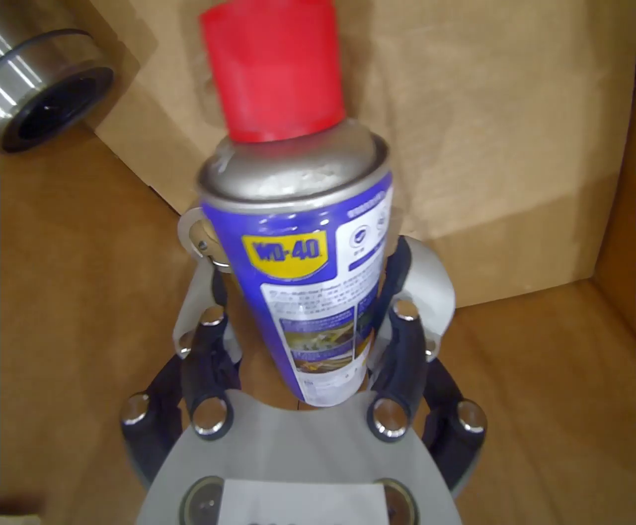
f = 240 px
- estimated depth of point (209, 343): 7.6 centimetres
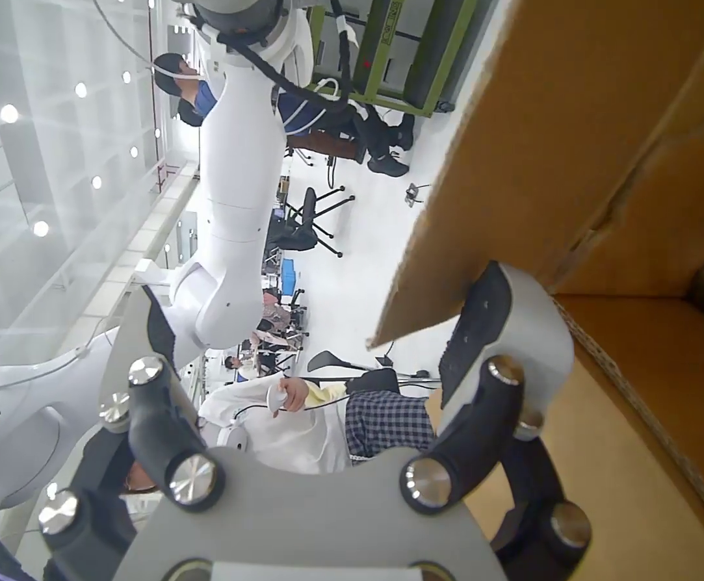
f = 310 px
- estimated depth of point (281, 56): 23.5 centimetres
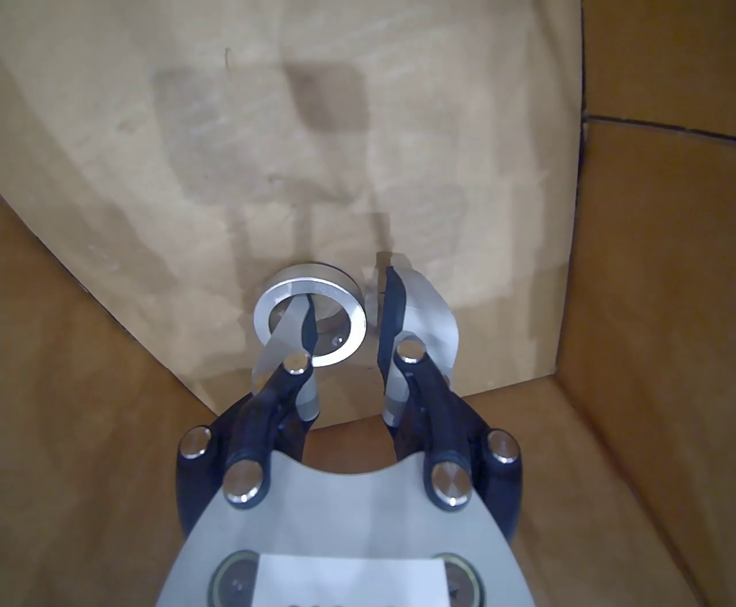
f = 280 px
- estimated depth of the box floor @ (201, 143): 8.7 centimetres
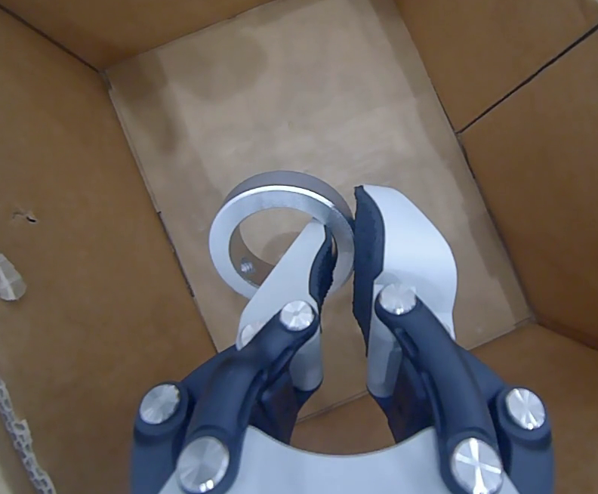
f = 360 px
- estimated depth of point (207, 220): 26.1 centimetres
